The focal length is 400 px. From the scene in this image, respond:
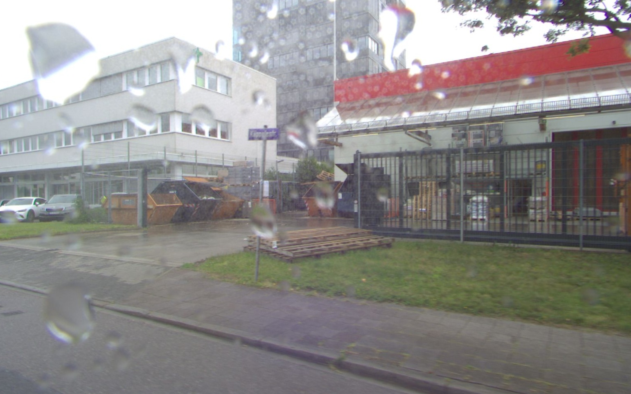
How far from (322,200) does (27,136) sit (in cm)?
3398

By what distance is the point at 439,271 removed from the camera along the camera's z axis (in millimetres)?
7567

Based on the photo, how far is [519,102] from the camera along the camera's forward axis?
19.5 m

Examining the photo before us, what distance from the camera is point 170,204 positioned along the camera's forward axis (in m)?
18.9

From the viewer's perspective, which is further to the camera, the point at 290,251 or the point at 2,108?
the point at 2,108

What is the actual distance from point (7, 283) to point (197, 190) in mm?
14862

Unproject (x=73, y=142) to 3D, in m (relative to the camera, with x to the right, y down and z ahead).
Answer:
(-21.75, -4.76, 35.22)

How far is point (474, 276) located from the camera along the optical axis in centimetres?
723

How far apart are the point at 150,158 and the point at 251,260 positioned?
21.4 m

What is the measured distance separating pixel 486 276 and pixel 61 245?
12.0m

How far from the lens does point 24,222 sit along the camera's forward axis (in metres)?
19.5

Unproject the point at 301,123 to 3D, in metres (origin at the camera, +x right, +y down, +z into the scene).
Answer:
(-2.52, -12.37, 70.07)

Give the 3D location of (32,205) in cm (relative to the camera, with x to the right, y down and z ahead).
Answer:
(-1630, 45, 2237)

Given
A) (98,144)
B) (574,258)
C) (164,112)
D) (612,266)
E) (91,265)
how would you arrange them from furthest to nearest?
(98,144), (164,112), (91,265), (574,258), (612,266)

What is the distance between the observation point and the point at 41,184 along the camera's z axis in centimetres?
3830

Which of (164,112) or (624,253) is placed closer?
(624,253)

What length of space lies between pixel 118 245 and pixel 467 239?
9.80 metres

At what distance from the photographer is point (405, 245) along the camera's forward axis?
1019 centimetres

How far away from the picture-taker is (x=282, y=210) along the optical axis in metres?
30.5

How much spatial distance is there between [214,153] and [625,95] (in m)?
25.4

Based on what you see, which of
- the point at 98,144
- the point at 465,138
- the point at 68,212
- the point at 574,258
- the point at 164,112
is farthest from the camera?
the point at 98,144

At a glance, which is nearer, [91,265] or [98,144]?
[91,265]

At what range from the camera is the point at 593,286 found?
255 inches
